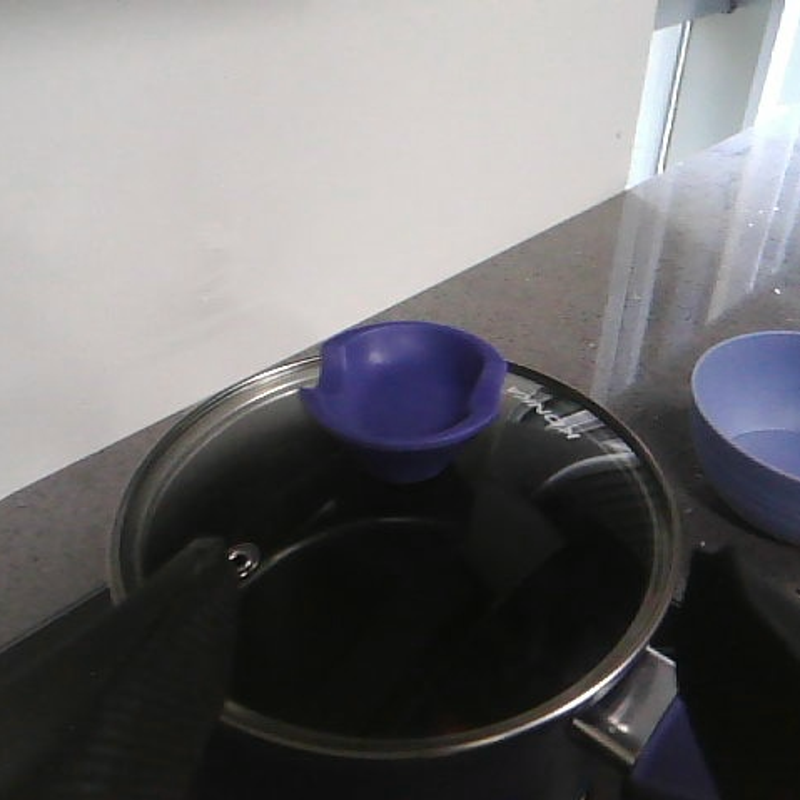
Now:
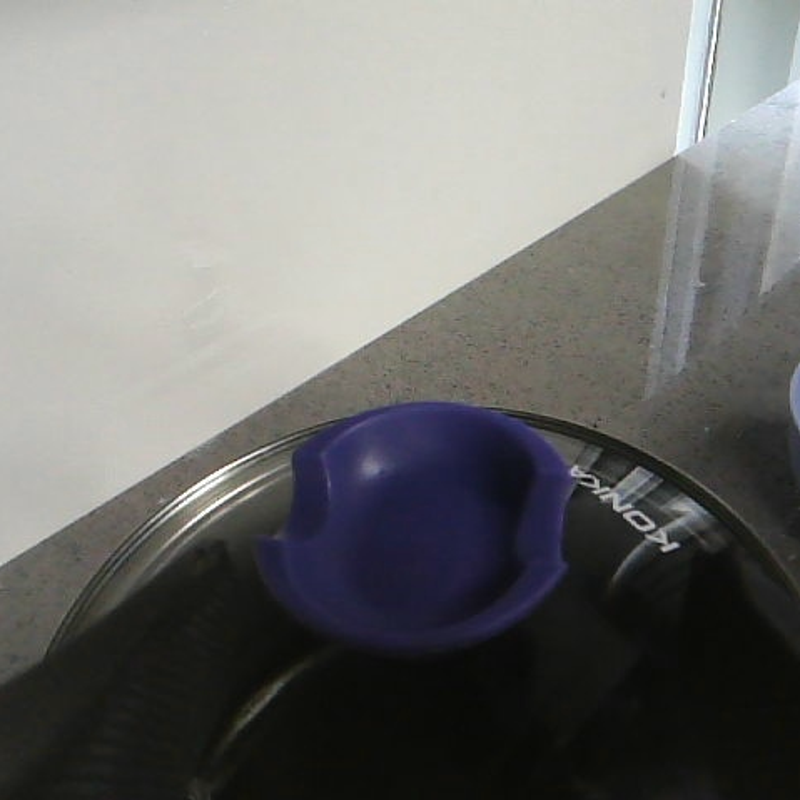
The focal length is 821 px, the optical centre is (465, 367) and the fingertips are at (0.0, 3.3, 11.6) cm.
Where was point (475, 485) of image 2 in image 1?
[444, 372]
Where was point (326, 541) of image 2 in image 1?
[344, 397]
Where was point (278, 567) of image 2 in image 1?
[316, 404]
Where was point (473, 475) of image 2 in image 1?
[443, 366]
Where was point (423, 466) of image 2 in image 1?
[410, 359]
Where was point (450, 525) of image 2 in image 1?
[427, 391]
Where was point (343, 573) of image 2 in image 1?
[356, 412]
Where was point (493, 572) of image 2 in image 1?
[451, 418]
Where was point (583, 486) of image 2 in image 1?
[531, 408]
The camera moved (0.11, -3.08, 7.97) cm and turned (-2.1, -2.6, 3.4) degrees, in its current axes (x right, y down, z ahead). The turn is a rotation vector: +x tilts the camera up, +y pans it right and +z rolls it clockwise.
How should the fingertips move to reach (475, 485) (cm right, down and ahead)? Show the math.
Same point in image 1: (444, 372)
Lens distortion: small
With the camera's turn undone = (444, 372) rotated by (2.1, 2.6, -3.4) degrees = (481, 342)
Shift in y = 342 − 485 = -143 px
Pixels from centre = 342 − 367 = -25 px
Depth = (focal length × move down − pixels from centre × move ahead) ÷ shift = (821 × (-3.08) − (-25) × 7.97) ÷ (-143) = (-2528.68 − (-199.25)) ÷ (-143) = -2329.43 ÷ (-143) = 16.3 cm
Right of the camera = (x − centre x) × depth ÷ focal length = (475 − 465) × 16.3 ÷ 821 = 0.2 cm
Down from the camera = (y − centre y) × depth ÷ focal length = (485 − 367) × 16.3 ÷ 821 = 2.3 cm
Offset = (right, down, depth) − fingertips = (0.2, 2.3, 16.3) − (0.0, 3.3, 11.6) = (0.2, -1.0, 4.7) cm
Is that point where the fingertips would close? no
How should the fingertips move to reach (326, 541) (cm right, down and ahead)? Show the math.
Same point in image 1: (344, 397)
Lens distortion: small
With the camera's turn undone = (344, 397) rotated by (2.1, 2.6, -3.4) degrees = (383, 373)
Shift in y = 373 − 541 = -168 px
Pixels from centre = 373 − 367 = 6 px
Depth = (focal length × move down − pixels from centre × move ahead) ÷ shift = (821 × (-3.08) − 6 × 7.97) ÷ (-168) = (-2528.68 − 47.82) ÷ (-168) = -2576.5 ÷ (-168) = 15.3 cm
Right of the camera = (x − centre x) × depth ÷ focal length = (326 − 465) × 15.3 ÷ 821 = -2.6 cm
Down from the camera = (y − centre y) × depth ÷ focal length = (541 − 367) × 15.3 ÷ 821 = 3.2 cm
Offset = (right, down, depth) − fingertips = (-2.6, 3.2, 15.3) − (0.0, 3.3, 11.6) = (-2.6, -0.1, 3.7) cm
Is that point where the fingertips would close? no
